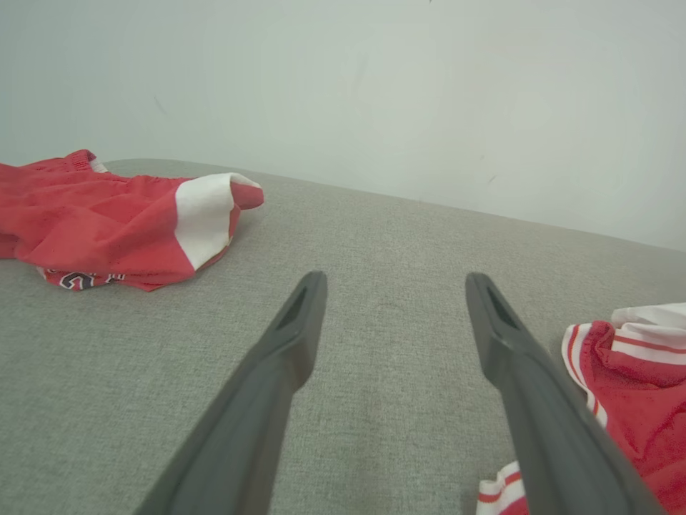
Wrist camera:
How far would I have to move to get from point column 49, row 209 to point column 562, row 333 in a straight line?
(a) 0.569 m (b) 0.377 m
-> (b) 0.377 m
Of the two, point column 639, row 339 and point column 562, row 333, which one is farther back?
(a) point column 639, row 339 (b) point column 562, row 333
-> (b) point column 562, row 333
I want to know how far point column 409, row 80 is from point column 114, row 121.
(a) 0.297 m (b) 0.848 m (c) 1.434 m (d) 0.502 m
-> (d) 0.502 m
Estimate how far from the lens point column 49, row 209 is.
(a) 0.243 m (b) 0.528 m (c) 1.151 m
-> (a) 0.243 m
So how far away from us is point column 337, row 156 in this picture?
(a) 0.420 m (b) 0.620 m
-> (b) 0.620 m
